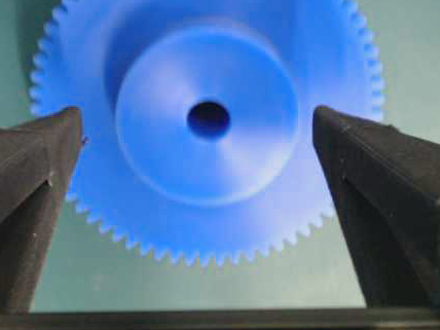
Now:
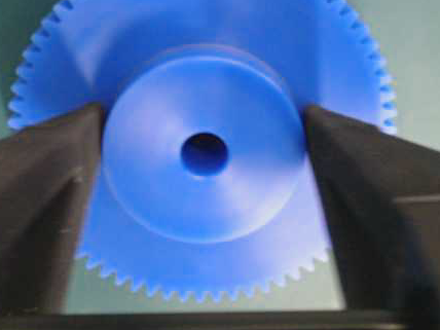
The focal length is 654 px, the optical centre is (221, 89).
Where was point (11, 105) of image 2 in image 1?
[33, 76]
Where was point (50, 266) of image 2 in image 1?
on the gripper
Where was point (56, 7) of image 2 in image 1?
out of view
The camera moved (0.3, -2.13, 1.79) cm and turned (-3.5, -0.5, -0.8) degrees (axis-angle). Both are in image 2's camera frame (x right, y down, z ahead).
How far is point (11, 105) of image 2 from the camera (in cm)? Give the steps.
In image 1: (33, 76)
Lens distortion: small
With the camera's turn undone = (33, 76) rotated by (3.5, 0.5, 0.8) degrees = (39, 33)
Disparity in y = 33 - 105 = -72 px
Pixels from centre = 33 - 89 = -56 px
Depth = (focal length * move down - pixels from centre * move ahead) / disparity = (654 * (-2.13) - (-56) * 1.79) / (-72) = (-1393.02 - (-100.24)) / (-72) = -1292.78 / (-72) = 18.0 cm
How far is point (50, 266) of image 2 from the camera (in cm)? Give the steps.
In image 1: it moves with the camera, so can't triangulate
Depth by eye ~ 13.2 cm
